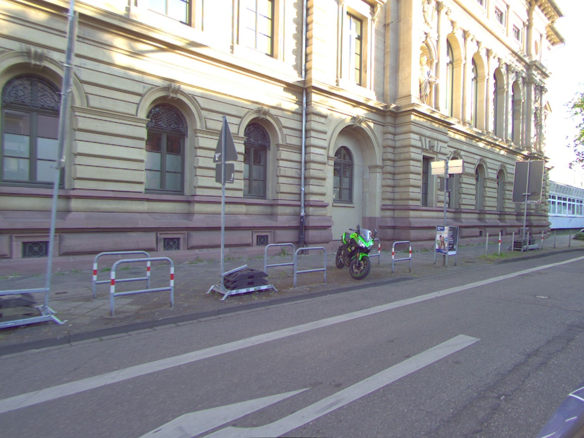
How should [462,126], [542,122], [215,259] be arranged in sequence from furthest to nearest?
[542,122]
[462,126]
[215,259]

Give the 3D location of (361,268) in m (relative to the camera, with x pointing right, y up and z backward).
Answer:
(1.62, -1.09, -8.39)

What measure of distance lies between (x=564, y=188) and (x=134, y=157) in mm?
39219

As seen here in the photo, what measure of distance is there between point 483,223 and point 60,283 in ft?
65.0

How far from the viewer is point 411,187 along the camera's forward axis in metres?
15.0

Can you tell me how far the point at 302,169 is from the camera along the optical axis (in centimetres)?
1256

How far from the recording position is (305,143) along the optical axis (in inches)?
497

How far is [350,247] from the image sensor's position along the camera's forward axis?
345 inches

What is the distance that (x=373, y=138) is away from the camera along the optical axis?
14.9m

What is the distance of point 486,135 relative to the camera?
19.9 meters

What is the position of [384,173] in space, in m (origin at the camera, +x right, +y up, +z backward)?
(3.90, 1.84, -15.35)

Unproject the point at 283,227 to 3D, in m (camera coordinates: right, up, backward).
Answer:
(-0.28, -0.26, -12.15)

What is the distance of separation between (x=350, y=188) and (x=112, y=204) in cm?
946

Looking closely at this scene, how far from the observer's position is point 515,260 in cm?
1369

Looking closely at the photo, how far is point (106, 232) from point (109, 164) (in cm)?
157

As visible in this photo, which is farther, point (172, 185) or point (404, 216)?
point (404, 216)

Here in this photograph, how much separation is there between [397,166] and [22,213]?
12953 mm

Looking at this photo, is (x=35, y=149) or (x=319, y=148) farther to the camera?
(x=319, y=148)

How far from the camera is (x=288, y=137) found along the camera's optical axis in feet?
40.3

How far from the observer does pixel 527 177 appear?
704 inches

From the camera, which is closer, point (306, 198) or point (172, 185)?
point (172, 185)

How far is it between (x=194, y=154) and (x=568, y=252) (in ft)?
59.7

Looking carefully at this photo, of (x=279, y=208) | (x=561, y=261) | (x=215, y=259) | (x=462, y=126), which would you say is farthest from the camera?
(x=462, y=126)
